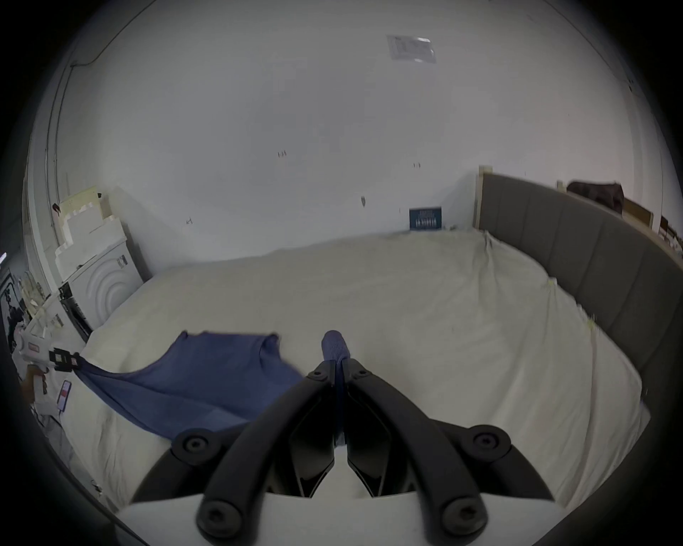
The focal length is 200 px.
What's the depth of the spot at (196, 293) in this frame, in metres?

0.673

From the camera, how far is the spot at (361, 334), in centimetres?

40.3

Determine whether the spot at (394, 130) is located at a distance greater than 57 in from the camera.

No.

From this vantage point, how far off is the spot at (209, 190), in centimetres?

86.3

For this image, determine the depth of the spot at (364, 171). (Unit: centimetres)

85.9

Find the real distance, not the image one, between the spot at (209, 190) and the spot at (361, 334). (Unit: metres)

1.038

